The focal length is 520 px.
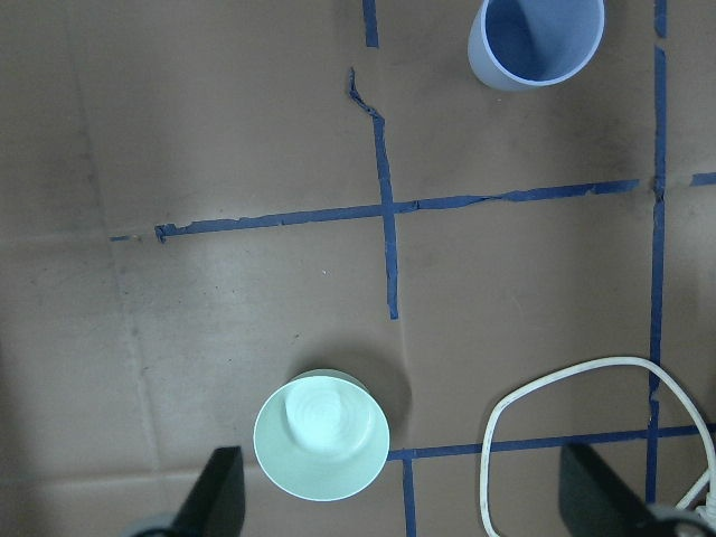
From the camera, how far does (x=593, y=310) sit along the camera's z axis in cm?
47.0

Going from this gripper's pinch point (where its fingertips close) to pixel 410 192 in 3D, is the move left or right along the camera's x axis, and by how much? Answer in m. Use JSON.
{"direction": "right", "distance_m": 0.028}

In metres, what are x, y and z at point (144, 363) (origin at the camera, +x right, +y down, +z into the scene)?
(-0.207, 0.092, 0.485)

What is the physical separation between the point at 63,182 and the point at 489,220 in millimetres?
376

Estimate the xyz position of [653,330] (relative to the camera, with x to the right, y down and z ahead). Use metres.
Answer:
(0.265, 0.060, 0.474)

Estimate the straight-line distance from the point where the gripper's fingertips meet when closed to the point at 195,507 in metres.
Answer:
0.07

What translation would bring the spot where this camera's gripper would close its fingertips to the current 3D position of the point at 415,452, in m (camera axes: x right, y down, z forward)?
(0.038, 0.121, 0.341)

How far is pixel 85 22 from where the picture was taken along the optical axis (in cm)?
42.4

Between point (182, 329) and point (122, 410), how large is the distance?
0.10 metres

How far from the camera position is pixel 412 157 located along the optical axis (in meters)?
0.44

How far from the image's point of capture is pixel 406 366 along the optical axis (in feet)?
1.58

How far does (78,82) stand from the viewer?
1.425 ft

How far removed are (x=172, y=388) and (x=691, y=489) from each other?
1.687 feet

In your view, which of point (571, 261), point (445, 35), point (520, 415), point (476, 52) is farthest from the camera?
point (520, 415)

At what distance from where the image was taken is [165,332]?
479 millimetres

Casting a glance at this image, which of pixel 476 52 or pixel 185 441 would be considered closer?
pixel 476 52

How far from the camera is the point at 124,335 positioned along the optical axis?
480 millimetres

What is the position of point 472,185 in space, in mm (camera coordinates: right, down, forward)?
(93, -69, 449)

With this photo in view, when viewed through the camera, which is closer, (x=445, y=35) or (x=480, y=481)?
(x=445, y=35)

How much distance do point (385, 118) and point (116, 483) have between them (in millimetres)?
438

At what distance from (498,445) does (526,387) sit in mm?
65

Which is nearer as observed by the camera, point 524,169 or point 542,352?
point 524,169

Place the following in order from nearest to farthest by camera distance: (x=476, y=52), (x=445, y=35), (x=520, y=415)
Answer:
1. (x=476, y=52)
2. (x=445, y=35)
3. (x=520, y=415)

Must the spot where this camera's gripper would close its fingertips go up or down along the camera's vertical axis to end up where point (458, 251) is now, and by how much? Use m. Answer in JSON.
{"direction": "up", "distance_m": 0.072}

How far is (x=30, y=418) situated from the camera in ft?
1.63

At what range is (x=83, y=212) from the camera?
1.499 feet

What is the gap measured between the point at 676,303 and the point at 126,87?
0.52 m
